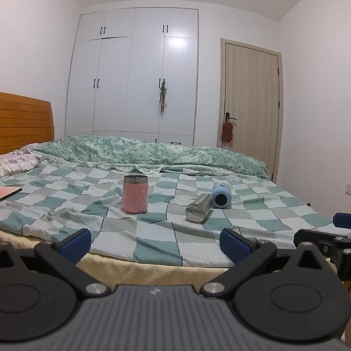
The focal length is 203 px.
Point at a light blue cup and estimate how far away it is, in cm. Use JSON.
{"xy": [221, 195], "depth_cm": 71.4}
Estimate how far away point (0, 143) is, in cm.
121.9
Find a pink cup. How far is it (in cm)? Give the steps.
Location: (135, 194)
Edges: (122, 194), (147, 194)
Apparent size = 147 − 122 = 25 px
Real size ≈ 7.9 cm
Depth = focal length × real size ÷ apparent size = 203 × 7.9 ÷ 25 = 64.1 cm
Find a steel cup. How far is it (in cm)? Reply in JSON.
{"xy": [199, 207], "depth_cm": 59.3}
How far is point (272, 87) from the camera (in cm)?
219.2
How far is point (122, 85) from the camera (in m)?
2.340
